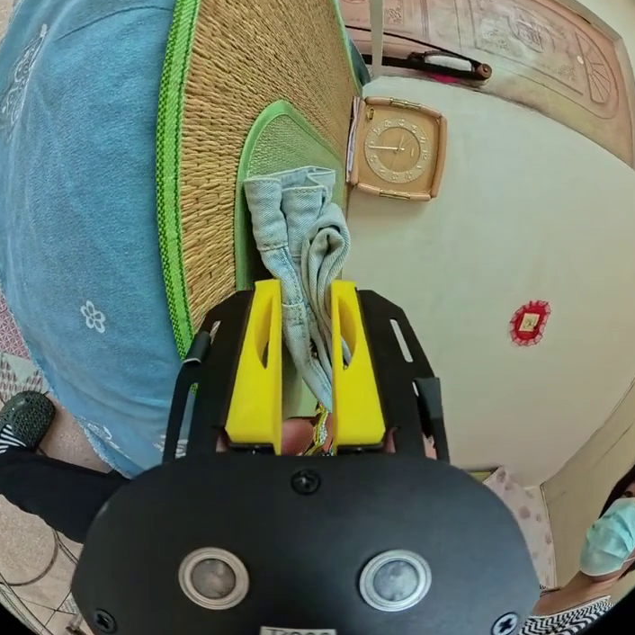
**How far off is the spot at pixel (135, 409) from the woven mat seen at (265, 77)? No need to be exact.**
The estimated distance from the spot at pixel (135, 409) to the woven mat seen at (265, 77) is 372 mm.

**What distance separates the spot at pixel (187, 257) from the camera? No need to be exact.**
The spot at pixel (187, 257) appears at a camera distance of 162 mm.

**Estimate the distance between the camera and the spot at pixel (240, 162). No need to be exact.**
The spot at pixel (240, 162) is at a depth of 197 mm.

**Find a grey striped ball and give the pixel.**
No grey striped ball in view, so I can't say.

